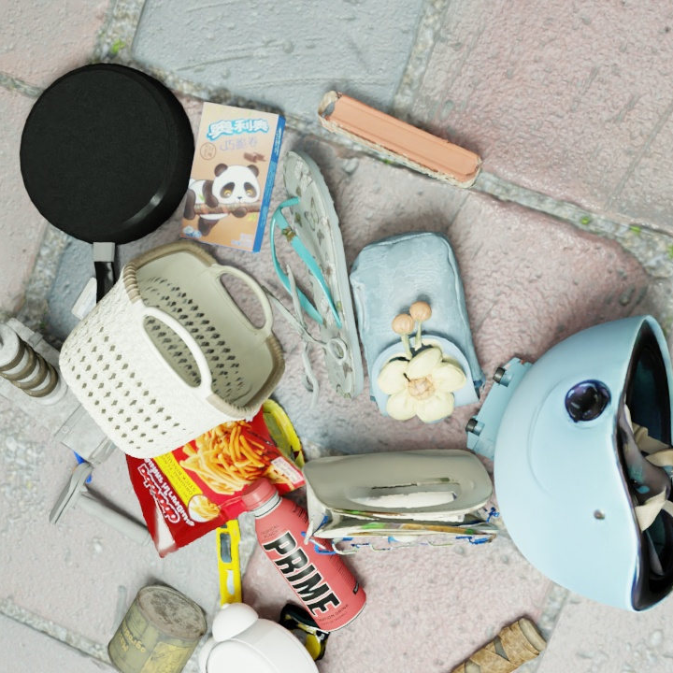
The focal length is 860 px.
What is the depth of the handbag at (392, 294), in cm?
86.6
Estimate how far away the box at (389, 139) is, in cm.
89.2
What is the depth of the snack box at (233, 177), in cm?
94.0
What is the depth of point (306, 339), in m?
0.904
